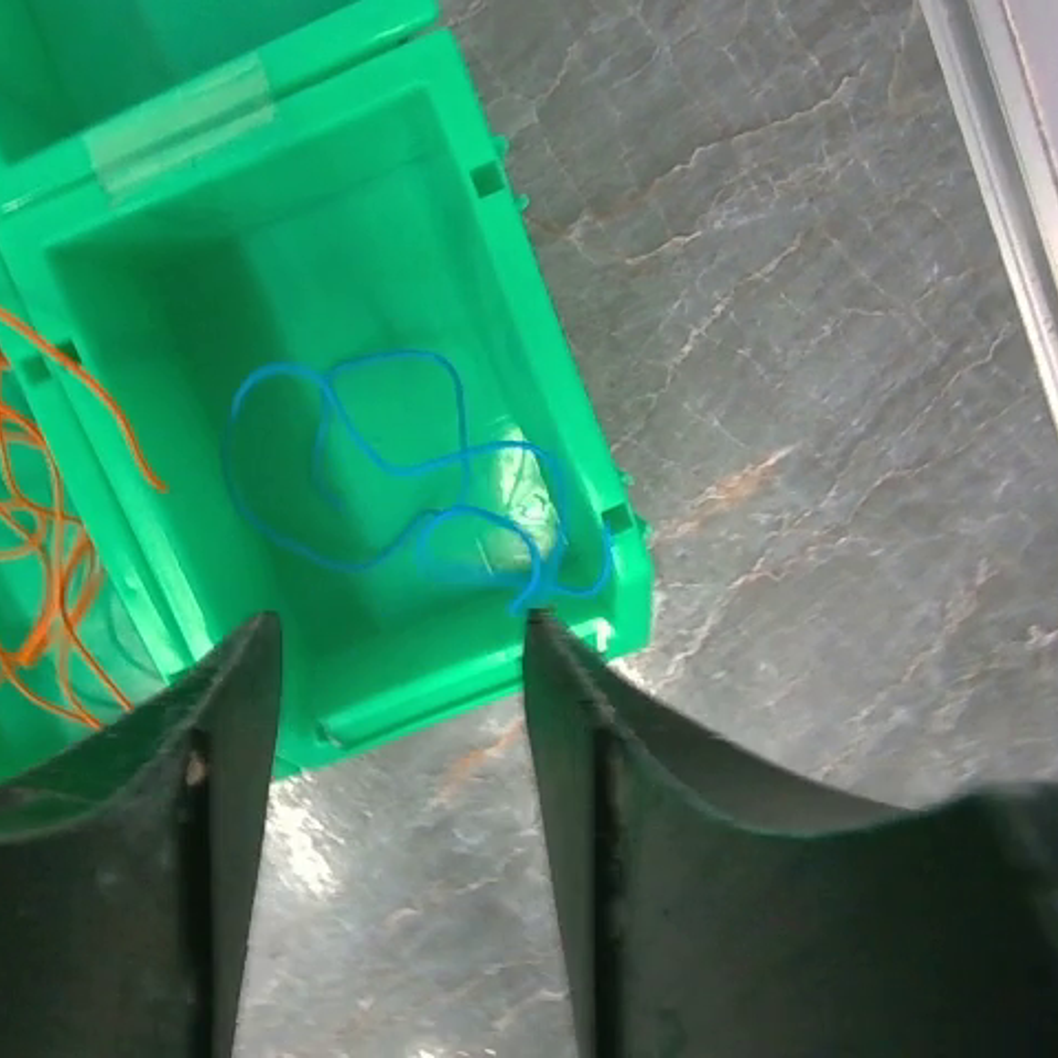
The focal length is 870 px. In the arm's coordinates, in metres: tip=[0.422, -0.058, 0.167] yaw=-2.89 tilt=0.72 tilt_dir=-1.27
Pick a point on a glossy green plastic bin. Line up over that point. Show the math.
Glossy green plastic bin: pixel (344, 230)
Going straight down, the gripper lands at: (420, 512)
Offset right in the picture ≈ -0.024 m
Offset up in the picture ≈ 0.093 m
Picture right, in the arm's axes = (cos(yaw), sin(yaw)) = (cos(-2.89), sin(-2.89)) = (-0.969, -0.249)
Picture up, in the arm's axes = (-sin(yaw), cos(yaw)) = (0.249, -0.969)
Move = offset right × picture right + offset up × picture up = -0.024 × (-0.969, -0.249) + 0.093 × (0.249, -0.969) = (0.046, -0.084) m
New position = tip + move = (0.422, -0.058) + (0.046, -0.084) = (0.468, -0.142) m
Length of the move = √(0.046² + (-0.084)²) = 0.096 m
Lined up before the move (within 0.02 m)? 0.096 ≥ 0.02, so no
